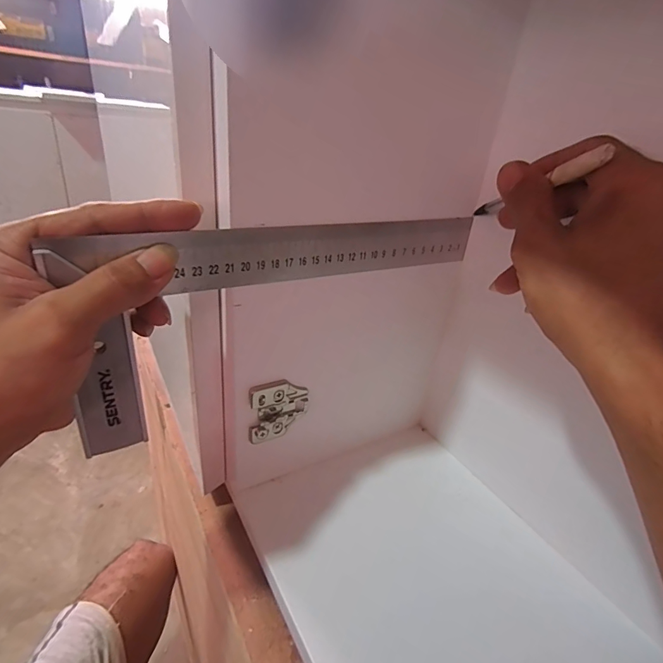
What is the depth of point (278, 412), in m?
0.317
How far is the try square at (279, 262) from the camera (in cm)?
27.6
